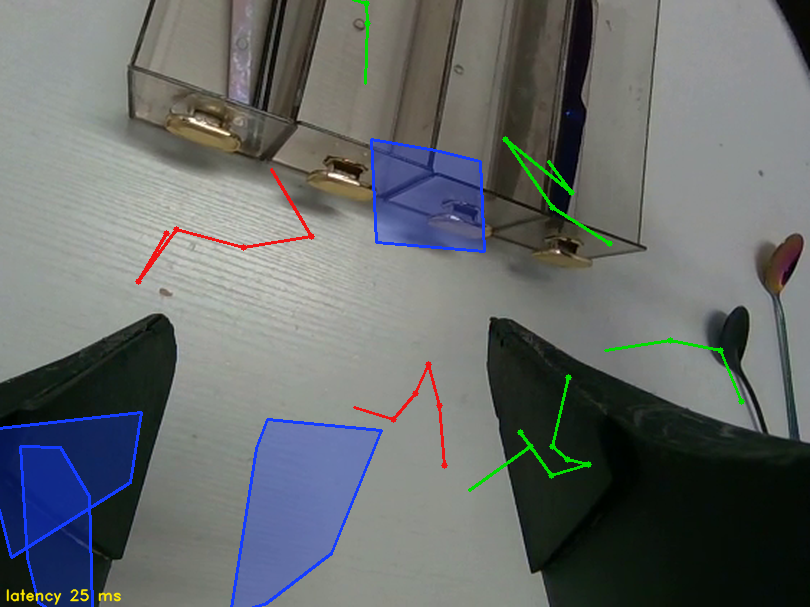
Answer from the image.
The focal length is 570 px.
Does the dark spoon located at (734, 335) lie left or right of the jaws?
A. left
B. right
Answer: B
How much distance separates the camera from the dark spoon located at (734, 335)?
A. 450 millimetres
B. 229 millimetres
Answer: A
